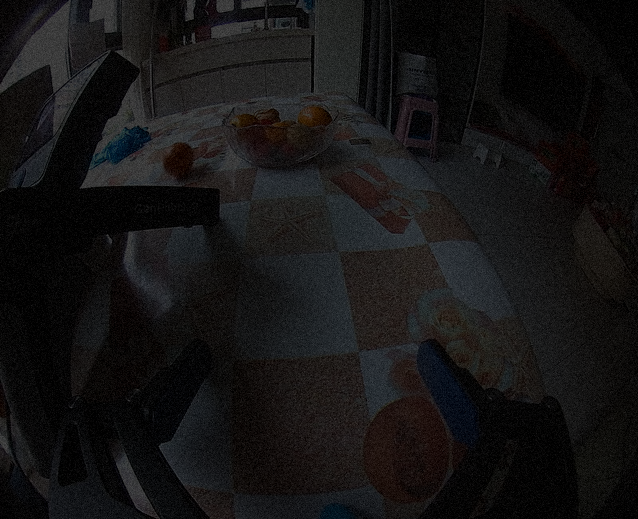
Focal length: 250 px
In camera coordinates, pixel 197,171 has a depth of 236 mm.
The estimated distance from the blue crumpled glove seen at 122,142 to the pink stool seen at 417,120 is 1662 mm.
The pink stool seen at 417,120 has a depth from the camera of 1314 mm.
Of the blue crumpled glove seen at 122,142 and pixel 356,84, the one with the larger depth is pixel 356,84.
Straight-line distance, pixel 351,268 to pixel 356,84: 1520 mm.
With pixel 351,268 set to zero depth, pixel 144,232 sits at 24 mm.
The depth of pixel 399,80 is 1110 mm.
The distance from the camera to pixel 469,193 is 1289 mm.
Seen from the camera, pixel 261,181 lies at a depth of 215 mm.
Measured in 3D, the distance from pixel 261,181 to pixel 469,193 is 1569 mm.
